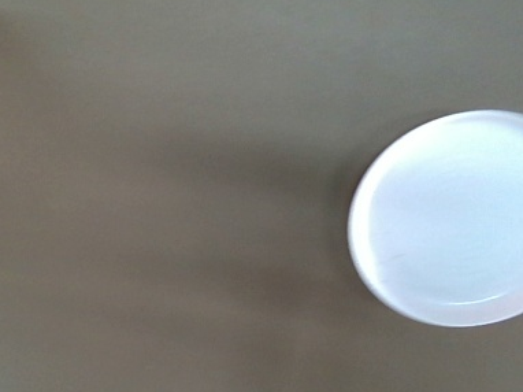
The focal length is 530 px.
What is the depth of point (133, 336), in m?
0.569
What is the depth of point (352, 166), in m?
0.458
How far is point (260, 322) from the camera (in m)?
0.528
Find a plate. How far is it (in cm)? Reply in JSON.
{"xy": [474, 221], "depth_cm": 44.6}
